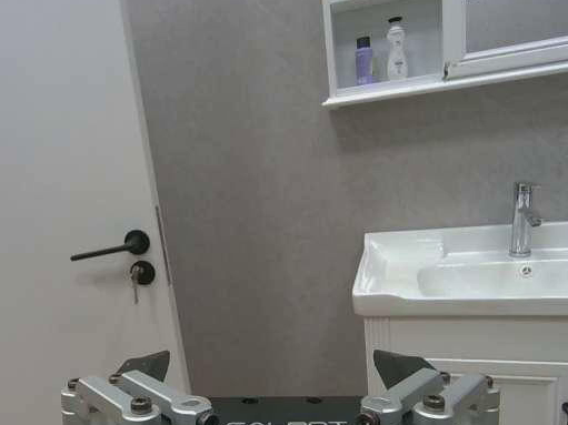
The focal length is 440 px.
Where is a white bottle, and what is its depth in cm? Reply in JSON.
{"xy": [397, 69], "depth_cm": 108.7}
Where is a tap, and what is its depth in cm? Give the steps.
Location: (526, 219)
Endpoints: (525, 256), (529, 183)
Size in the image = sqrt((529 - 525)^2 + (256 - 183)^2) = 73 px
Real size ≈ 18.9 cm
Distance from the camera = focal length * real size / size in the image = 440 * 18.9 / 73 = 113.9 cm
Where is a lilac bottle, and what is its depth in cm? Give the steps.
Location: (365, 53)
Endpoints: (364, 37), (364, 83)
Size in the image = 83 - 37 = 46 px
Real size ≈ 11.9 cm
Distance from the camera = focal length * real size / size in the image = 440 * 11.9 / 46 = 113.8 cm
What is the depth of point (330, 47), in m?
1.11
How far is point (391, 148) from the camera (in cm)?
121.1
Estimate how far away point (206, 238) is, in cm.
145.9
